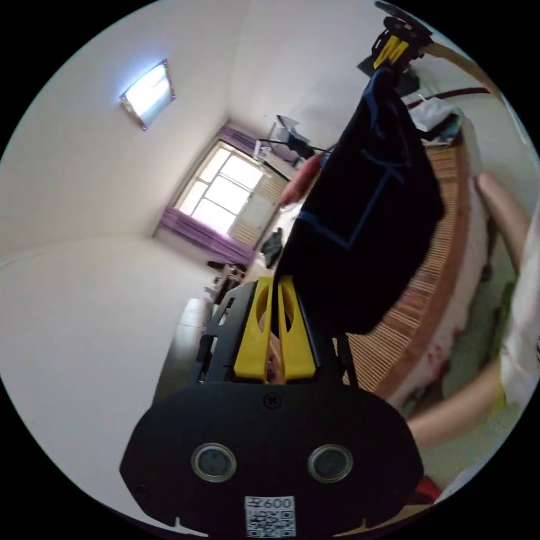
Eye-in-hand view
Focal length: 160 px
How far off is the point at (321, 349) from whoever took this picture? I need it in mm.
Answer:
It's roughly 69 mm from the lens.
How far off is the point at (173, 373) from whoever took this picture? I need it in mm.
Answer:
Depth: 1046 mm.
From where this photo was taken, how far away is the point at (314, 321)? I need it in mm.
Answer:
Around 83 mm.
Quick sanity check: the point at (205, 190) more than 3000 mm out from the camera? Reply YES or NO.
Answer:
YES
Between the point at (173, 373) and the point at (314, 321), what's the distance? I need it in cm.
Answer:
Straight line: 149.9 cm.
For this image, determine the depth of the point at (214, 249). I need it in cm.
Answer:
Close to 503.6 cm.
